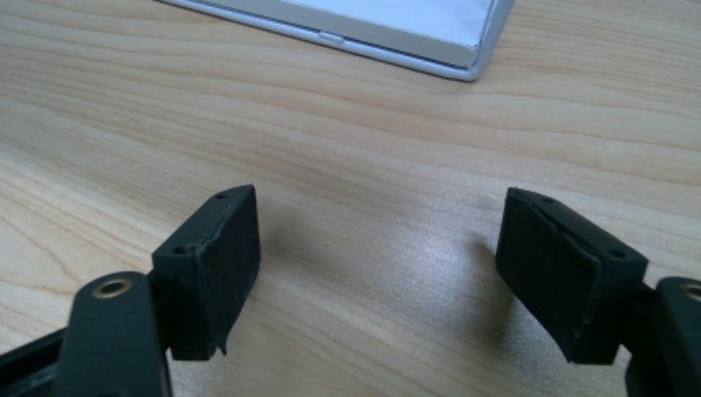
Operator: Does the camera see point 625,189 at a greater distance than point 295,339?
Robot: Yep
Operator: Next: depth of point 382,151 minus depth of point 324,334. Roughly is fine. Use a full sentence.
Robot: The extra depth of point 382,151 over point 324,334 is 1 inch.
Operator: For this photo, is point 48,356 or point 319,260 closer to the camera? Use a full sentence.
Robot: Point 48,356 and point 319,260 differ in depth, and the closer of them is point 48,356.
Operator: Checking: how far is point 389,253 from my camera right now? Roughly is fine. Use a full sentence.
Robot: Relative to the camera, point 389,253 sits at a depth of 4 inches.
Operator: Estimate the real-world distance between point 48,356 and point 324,334. Roughly is fine. Use a full sentence.
Robot: The 3D distance between point 48,356 and point 324,334 comes to 2 inches.
